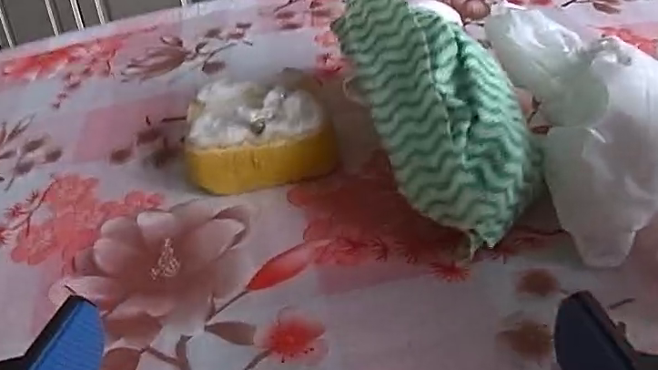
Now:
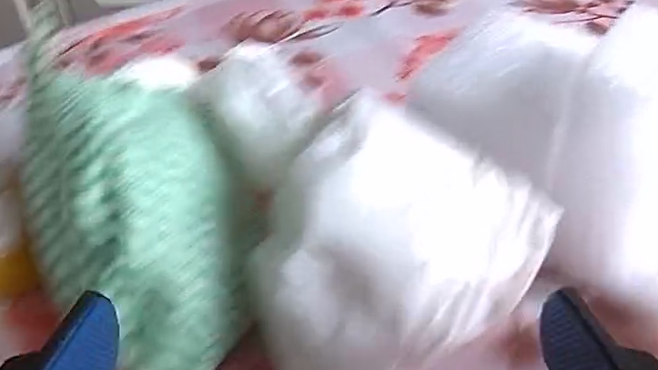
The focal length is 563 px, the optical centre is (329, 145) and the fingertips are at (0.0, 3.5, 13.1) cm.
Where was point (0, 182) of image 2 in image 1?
[287, 84]
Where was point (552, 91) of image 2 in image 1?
out of view
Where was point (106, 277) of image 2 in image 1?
[453, 135]
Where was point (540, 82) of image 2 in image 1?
out of view
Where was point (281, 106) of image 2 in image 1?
[555, 40]
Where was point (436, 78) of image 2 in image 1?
out of view
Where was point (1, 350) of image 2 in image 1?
[292, 222]
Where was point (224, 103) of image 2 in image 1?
[504, 35]
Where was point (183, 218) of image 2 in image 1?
[507, 100]
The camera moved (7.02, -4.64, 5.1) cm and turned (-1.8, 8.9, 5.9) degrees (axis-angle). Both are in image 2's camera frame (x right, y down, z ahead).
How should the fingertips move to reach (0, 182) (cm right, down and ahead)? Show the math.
Match in image 1: (287, 84)
Lens distortion: too large to triangulate
Depth by eye ≈ 19.2 cm
Right of the camera ≈ -12.8 cm
Down from the camera ≈ 1.4 cm
Offset = (right, down, depth) - fingertips = (-12.8, 1.4, 19.2) - (0.0, 3.5, 13.1) = (-12.8, -2.1, 6.1) cm
Between the fingers? no
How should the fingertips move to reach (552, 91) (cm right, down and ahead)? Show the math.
Match in image 1: out of view, so can't triangulate
Depth by eye ≈ 15.4 cm
Right of the camera ≈ 6.5 cm
Down from the camera ≈ -1.6 cm
Offset = (right, down, depth) - fingertips = (6.5, -1.6, 15.4) - (0.0, 3.5, 13.1) = (6.5, -5.1, 2.3) cm
Between the fingers? no
